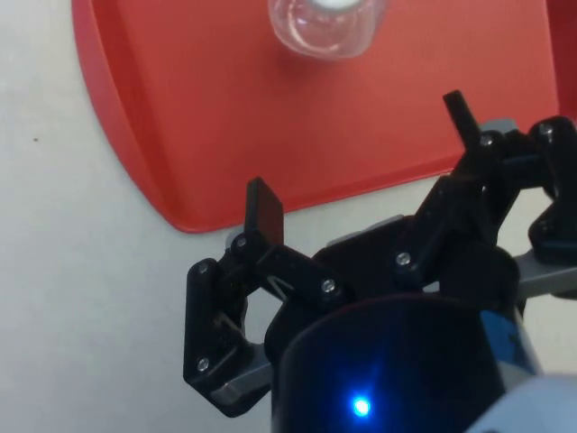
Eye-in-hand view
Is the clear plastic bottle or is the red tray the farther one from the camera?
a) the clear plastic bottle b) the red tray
b
